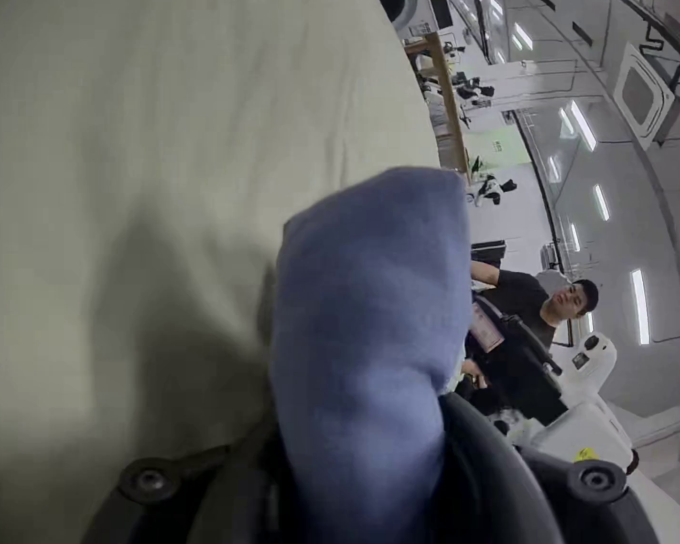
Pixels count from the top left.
camera range to the spot at pixel (582, 116) (meters): 3.12
camera range to the spot at pixel (536, 315) (meters): 1.16
camera range to the spot at pixel (504, 71) (meters): 4.47
